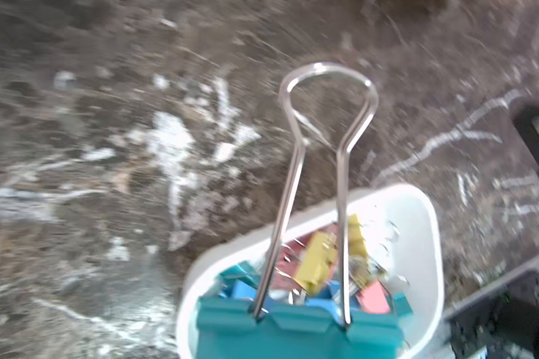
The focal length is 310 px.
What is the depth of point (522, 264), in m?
0.490
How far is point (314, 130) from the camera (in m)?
0.301
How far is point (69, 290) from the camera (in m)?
0.231
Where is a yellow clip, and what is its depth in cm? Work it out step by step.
Position in the image: (316, 268)
Opposite edges: (305, 291), (330, 233)
Size in the image = √((330 - 305)² + (291 - 233)²) = 63 px
True size ≈ 5.4 cm
Distance from the camera = focal length · true size / size in the image = 310 · 5.4 / 63 = 26.6 cm
